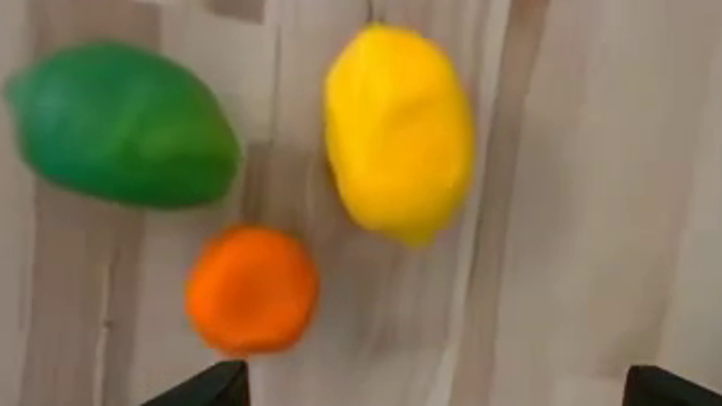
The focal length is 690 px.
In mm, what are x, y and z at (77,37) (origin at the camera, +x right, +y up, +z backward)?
(-94, 54, -238)

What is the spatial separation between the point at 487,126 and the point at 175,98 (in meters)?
0.116

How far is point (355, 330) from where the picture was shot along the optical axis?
10.08 inches

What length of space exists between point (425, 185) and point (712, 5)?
0.151 meters

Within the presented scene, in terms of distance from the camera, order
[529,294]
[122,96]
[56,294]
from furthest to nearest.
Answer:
1. [529,294]
2. [56,294]
3. [122,96]

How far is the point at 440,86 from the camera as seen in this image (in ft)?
0.710

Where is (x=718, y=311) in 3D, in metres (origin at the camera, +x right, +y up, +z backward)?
(0.152, -0.046, -0.281)

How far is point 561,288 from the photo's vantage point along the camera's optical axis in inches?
10.58

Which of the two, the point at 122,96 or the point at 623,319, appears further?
the point at 623,319

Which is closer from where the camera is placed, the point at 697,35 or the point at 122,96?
the point at 122,96

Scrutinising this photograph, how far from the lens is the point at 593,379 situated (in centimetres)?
27.3

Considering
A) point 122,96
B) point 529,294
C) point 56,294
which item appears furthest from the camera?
point 529,294

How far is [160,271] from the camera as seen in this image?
244 mm

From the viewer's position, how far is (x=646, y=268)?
0.902 feet

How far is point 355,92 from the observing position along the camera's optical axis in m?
0.215

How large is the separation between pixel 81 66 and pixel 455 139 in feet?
0.365

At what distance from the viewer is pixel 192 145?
0.205m

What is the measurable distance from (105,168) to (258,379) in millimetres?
96

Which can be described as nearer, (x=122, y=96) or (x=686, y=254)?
(x=122, y=96)

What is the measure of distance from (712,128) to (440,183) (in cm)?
13.4

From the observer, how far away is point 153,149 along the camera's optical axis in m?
0.200

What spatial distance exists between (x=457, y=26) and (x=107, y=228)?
0.144 meters

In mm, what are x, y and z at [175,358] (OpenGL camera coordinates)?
(-67, -56, -246)
